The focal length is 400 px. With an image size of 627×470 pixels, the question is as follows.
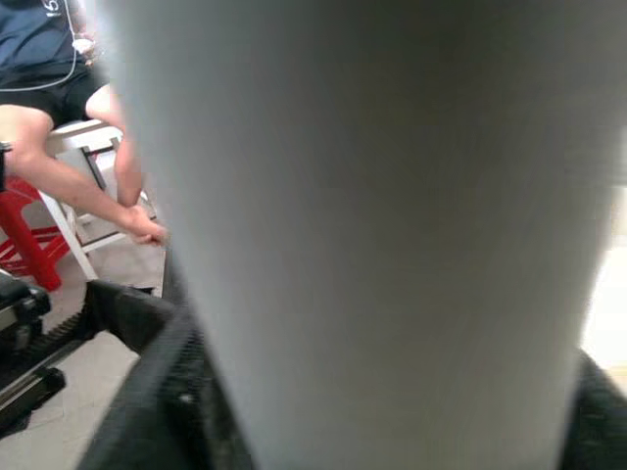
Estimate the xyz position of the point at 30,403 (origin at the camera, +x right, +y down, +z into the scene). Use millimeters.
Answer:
(-108, 66, 149)

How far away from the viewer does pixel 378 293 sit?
50mm

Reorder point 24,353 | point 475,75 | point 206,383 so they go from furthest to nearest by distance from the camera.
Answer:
1. point 24,353
2. point 206,383
3. point 475,75

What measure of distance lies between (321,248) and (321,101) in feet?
0.057

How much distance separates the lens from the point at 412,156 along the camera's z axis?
0.044m

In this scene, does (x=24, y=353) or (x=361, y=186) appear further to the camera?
(x=24, y=353)

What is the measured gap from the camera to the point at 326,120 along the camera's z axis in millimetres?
43

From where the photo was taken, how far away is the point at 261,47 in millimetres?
42

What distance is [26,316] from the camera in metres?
0.148

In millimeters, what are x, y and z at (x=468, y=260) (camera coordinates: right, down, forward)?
(19, 4, 48)

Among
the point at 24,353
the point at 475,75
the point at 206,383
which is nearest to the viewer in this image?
the point at 475,75

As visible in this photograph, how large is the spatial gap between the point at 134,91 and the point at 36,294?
0.484 ft

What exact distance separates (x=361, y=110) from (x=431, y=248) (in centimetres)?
1.8

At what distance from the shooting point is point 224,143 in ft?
0.156

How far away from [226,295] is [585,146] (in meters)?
0.050

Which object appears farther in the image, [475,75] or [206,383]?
[206,383]

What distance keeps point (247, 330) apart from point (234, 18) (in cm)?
4.1

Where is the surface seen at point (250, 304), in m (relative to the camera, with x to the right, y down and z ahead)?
(-0.009, 0.010, 0.056)

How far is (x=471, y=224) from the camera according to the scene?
0.153 ft

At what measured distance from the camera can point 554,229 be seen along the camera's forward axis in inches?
1.89

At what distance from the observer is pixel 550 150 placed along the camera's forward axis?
4.5 centimetres

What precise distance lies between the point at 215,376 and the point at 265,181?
0.038m

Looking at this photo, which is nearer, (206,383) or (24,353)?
(206,383)
